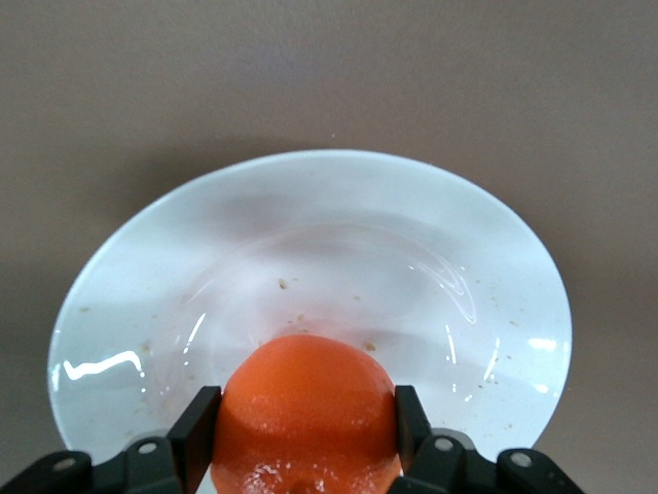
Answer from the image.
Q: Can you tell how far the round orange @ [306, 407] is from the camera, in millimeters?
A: Approx. 135 millimeters.
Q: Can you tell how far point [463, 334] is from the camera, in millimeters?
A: Approx. 201 millimeters.
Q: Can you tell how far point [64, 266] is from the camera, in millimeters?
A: Approx. 172 millimeters.
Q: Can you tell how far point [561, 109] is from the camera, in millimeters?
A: Approx. 169 millimeters.
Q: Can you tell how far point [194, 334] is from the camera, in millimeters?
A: Approx. 185 millimeters.
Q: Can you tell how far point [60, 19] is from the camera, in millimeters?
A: Approx. 135 millimeters.
